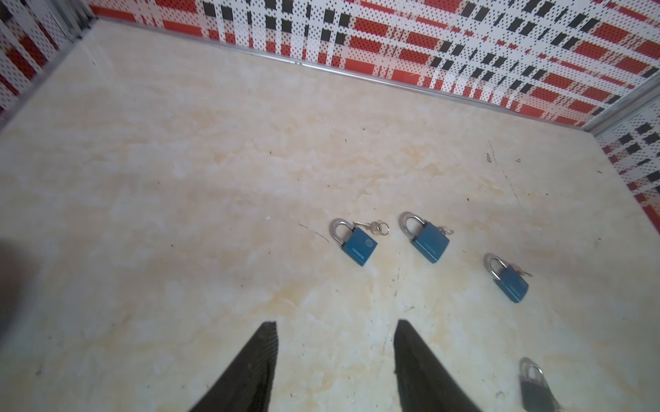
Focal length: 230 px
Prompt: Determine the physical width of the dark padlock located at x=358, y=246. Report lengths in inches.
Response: approx. 1.4 in

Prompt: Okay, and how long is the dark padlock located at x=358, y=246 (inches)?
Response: approx. 2.5 in

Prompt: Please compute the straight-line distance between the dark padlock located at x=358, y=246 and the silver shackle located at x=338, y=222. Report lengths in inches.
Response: approx. 1.7 in

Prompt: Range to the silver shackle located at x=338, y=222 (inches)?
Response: approx. 12.6 in

